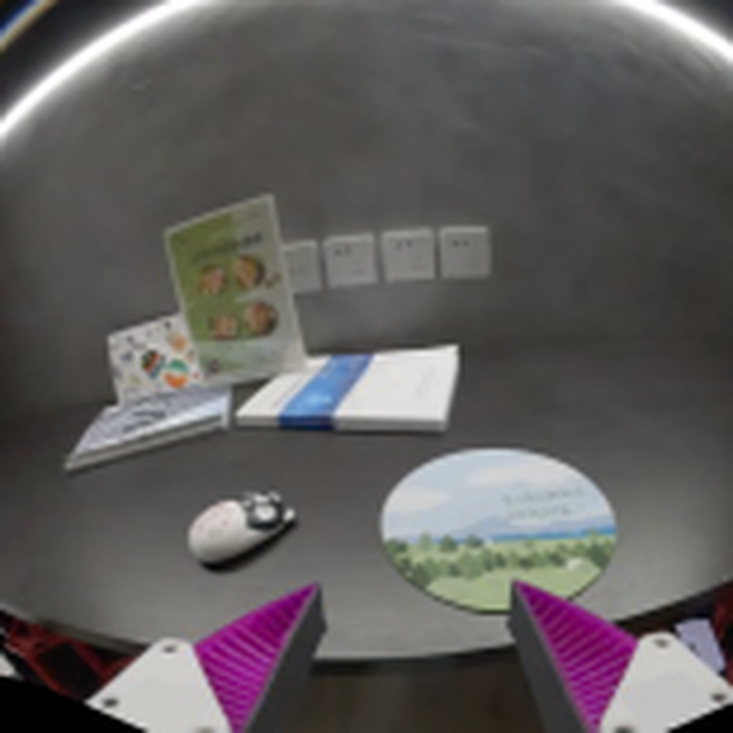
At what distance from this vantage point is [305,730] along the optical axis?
849 mm

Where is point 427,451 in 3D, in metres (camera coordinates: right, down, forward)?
(0.070, 0.097, 0.467)

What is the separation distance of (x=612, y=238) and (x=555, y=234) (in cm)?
13.0

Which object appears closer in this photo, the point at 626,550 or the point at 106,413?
the point at 626,550

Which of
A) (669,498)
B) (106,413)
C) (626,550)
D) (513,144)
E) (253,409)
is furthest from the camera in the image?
(106,413)

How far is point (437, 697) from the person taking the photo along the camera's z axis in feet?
3.02

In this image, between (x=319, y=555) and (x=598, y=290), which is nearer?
(x=319, y=555)

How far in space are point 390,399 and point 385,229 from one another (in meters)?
0.34

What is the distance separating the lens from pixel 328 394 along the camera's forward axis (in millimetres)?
597

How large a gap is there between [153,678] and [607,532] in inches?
13.76

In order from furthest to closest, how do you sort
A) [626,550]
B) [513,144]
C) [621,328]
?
1. [621,328]
2. [513,144]
3. [626,550]

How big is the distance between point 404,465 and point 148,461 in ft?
1.22

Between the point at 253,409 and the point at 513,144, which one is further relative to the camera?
the point at 513,144

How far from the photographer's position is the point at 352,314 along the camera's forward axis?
30.48 inches

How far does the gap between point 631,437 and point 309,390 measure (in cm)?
45.6

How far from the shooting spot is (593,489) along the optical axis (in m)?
0.35

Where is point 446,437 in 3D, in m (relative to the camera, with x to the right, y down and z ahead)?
(0.097, 0.085, 0.492)

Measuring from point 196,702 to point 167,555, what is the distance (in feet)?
1.09

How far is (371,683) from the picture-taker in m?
1.00

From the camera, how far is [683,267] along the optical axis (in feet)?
2.29

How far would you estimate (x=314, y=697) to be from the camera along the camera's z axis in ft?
3.17

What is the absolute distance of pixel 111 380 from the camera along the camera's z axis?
0.83 meters

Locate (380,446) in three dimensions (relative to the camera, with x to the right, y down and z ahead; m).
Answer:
(0.016, 0.095, 0.489)
